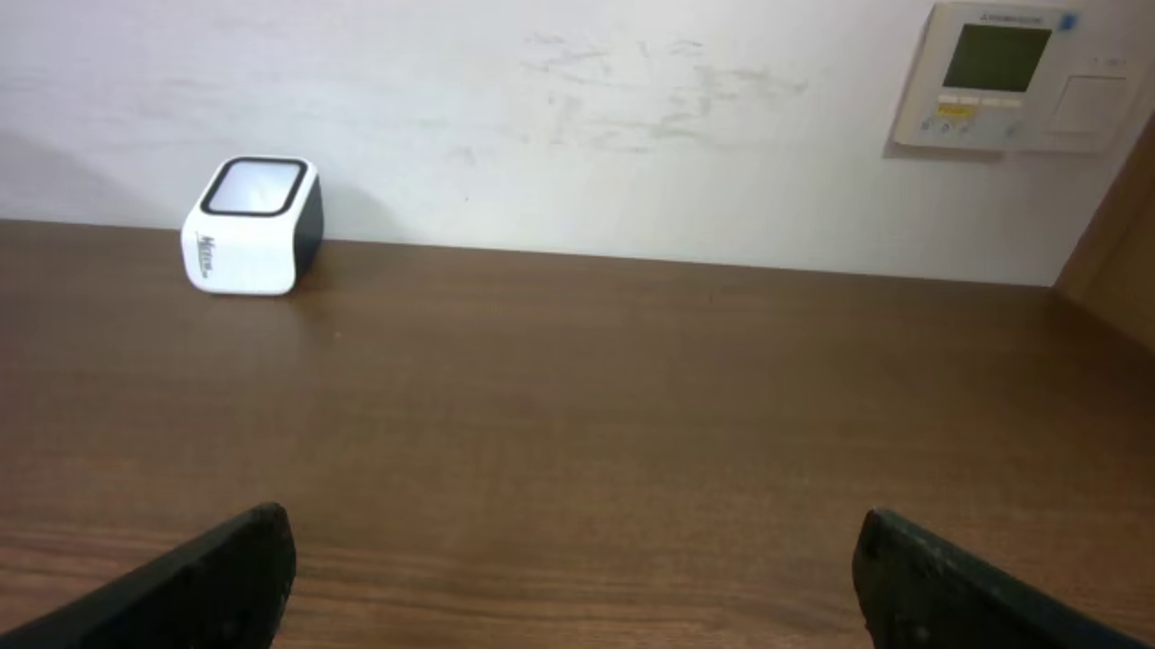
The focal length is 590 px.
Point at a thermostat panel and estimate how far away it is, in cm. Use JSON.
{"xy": [1009, 78], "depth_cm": 55.7}
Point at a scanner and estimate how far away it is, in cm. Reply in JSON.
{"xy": [255, 229], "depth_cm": 47.8}
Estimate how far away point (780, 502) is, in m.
0.336
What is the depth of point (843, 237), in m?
0.637
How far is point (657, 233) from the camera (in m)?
0.631
